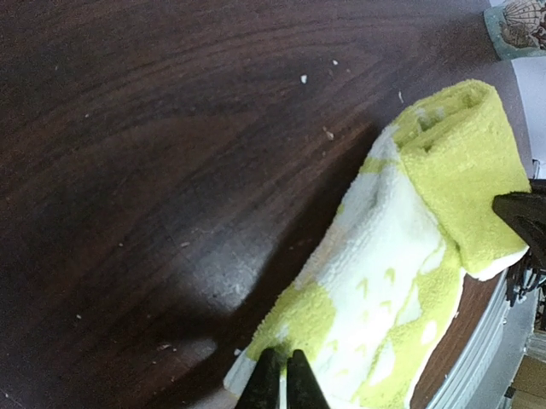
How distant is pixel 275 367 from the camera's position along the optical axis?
8.0 cm

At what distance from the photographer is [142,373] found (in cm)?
8.0

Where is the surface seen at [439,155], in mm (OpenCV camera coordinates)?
(68, -25, 109)

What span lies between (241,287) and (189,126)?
57mm

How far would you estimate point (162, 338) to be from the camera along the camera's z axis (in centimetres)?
8.4

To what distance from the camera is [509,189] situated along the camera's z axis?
4.61 inches

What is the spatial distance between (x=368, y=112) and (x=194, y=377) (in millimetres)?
135

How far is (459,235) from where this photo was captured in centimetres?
14.3

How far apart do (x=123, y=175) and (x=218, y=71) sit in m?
0.047

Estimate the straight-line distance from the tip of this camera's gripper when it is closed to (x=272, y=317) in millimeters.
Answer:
17

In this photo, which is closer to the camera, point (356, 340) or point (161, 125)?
point (161, 125)

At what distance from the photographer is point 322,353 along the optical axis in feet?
0.329

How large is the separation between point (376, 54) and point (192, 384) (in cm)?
17.3

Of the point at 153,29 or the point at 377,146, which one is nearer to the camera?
the point at 153,29

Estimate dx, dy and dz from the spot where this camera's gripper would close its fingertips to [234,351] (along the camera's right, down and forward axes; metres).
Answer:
(-0.018, -0.001, 0.005)

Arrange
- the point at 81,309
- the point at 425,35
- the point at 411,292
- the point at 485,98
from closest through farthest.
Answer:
the point at 81,309
the point at 485,98
the point at 411,292
the point at 425,35

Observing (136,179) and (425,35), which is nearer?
(136,179)

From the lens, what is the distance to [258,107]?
97 millimetres

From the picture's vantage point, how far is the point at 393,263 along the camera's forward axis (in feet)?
0.383

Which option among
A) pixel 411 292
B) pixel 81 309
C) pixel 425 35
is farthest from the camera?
pixel 425 35

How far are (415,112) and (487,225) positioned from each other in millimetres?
81

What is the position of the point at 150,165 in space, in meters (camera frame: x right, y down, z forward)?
(-0.039, -0.014, 0.080)

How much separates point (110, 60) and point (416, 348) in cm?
18.7

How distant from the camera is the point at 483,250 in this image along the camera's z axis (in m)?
0.145

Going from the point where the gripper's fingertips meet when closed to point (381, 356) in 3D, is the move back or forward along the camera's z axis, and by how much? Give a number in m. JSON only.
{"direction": "forward", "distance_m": 0.027}

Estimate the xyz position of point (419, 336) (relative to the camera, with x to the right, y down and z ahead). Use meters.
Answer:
(0.075, 0.066, 0.133)

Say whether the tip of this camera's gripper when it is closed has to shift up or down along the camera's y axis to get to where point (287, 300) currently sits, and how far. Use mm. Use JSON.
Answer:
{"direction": "up", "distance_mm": 22}
